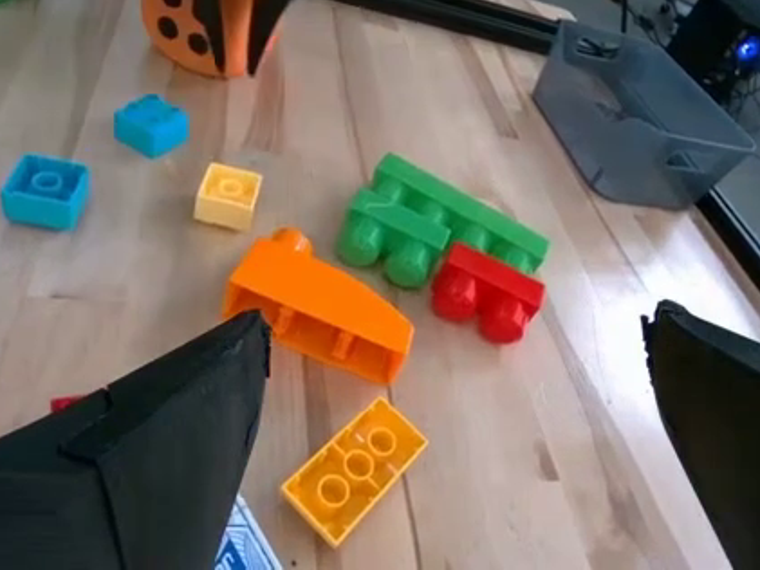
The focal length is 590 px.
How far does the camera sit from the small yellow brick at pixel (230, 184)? 35 cm
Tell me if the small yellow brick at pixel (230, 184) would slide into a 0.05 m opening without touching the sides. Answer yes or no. Yes
